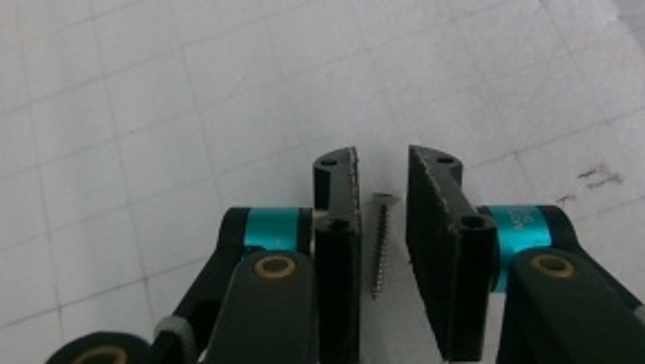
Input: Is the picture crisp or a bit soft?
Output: A bit soft and grainy
Input: Estimate how far from the lens the small metal screw at (380, 244) is.
Output: 4.5 inches
Input: distance camera the surface at (101, 1)
Output: 5.7 inches
Input: Are the camera and the surface at (204, 255) more than 9.1 inches apart? True or false?
Output: false
Input: Tell me the distance from the viewpoint to the surface at (12, 300).
Output: 4.9 inches
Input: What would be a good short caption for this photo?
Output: Robot gripper poised around a screw
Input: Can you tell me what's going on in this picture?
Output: A black gripper with teal accents has its two jaws open on either side of a screw lying on a pale surface marked with grid lines.
